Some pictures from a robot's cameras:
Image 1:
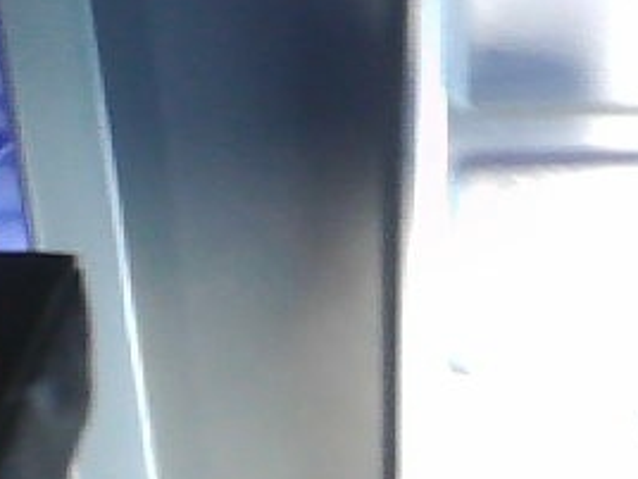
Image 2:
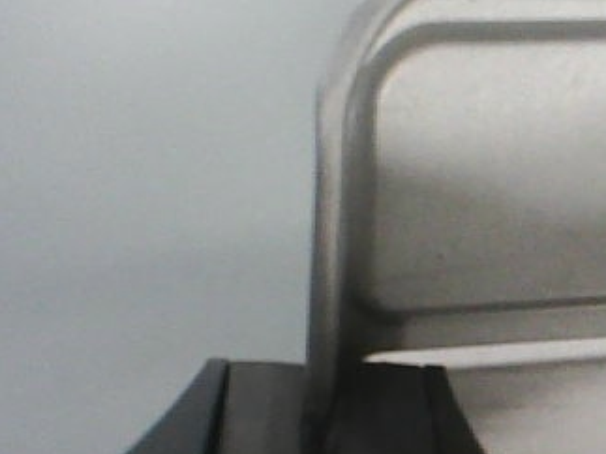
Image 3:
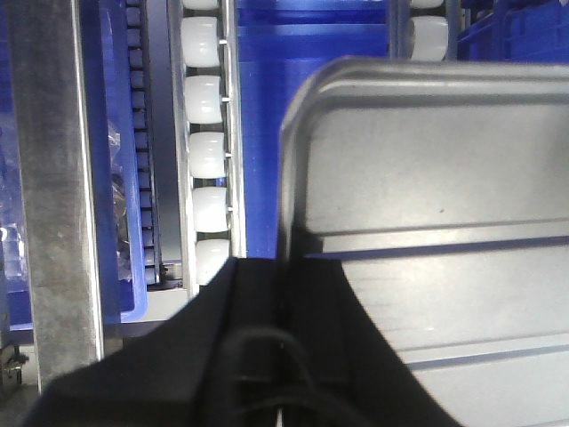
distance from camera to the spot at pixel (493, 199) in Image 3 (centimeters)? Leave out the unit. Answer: 13.7
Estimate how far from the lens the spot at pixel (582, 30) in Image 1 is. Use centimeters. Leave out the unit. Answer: 15.5
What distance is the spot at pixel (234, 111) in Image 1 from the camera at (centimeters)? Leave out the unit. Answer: 16.1
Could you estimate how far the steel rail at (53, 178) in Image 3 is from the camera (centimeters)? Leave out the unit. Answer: 23.4
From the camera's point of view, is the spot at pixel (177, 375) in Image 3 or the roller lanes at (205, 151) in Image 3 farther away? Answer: roller lanes at (205, 151) in Image 3
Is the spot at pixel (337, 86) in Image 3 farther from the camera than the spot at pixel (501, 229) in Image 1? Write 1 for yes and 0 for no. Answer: 0
